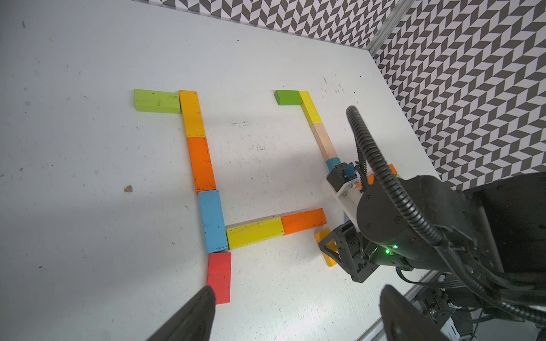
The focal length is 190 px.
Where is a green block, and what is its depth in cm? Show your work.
Pixel: (152, 101)
Edge pixels: (156, 112), (158, 91)
Span in the image = sqrt((158 - 156)^2 + (112 - 91)^2) = 21 px
True span: about 3.5 cm
Distance = focal length * true span / span in the image = 190 * 3.5 / 21 = 31.7 cm
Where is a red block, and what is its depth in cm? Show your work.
Pixel: (219, 280)
Edge pixels: (207, 278), (230, 278)
Span in the image = 230 - 207 = 23 px
True span: about 3.0 cm
Distance = focal length * true span / span in the image = 190 * 3.0 / 23 = 24.8 cm
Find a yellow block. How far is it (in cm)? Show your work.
Pixel: (243, 235)
Edge pixels: (227, 239), (282, 225)
Span in the image = sqrt((282 - 227)^2 + (239 - 225)^2) = 57 px
True span: about 8.9 cm
Distance = focal length * true span / span in the image = 190 * 8.9 / 57 = 29.7 cm
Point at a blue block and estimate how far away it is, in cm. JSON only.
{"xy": [209, 197], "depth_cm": 29.0}
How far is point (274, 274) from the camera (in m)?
0.302
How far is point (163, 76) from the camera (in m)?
0.346
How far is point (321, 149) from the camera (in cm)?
43.6
